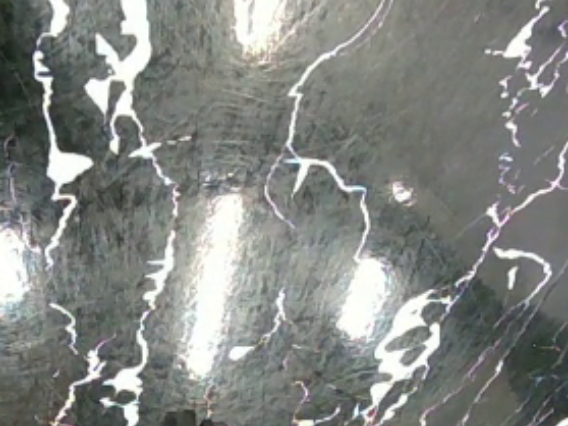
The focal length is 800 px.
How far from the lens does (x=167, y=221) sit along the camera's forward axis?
16.3cm

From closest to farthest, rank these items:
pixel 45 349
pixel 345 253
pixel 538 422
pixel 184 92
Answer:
1. pixel 184 92
2. pixel 45 349
3. pixel 345 253
4. pixel 538 422

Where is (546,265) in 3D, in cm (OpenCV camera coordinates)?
(8.0, 1.7, 25.2)

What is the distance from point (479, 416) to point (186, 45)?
0.226 metres

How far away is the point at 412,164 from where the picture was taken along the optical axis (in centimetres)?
18.7

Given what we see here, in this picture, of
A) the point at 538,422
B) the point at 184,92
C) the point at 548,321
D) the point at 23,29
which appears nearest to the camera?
the point at 23,29

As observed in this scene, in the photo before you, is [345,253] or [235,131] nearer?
[235,131]

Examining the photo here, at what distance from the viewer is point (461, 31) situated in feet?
0.547

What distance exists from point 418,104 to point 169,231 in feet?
0.192

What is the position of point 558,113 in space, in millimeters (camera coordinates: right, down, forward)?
(65, -23, 200)

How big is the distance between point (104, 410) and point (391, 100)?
0.103 m

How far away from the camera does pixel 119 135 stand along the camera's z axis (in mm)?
143

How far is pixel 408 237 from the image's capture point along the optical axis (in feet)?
0.678

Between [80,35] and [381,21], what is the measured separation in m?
0.058

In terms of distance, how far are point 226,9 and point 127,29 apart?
0.057ft

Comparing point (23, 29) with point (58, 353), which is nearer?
point (23, 29)

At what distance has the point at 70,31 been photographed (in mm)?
126

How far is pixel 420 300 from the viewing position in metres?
0.230

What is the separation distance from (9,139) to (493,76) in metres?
0.104

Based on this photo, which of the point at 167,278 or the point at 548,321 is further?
the point at 548,321

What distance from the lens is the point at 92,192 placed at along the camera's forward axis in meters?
0.149

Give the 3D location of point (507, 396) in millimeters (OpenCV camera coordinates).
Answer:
(87, 72, 313)

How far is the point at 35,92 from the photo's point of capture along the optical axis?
129 mm
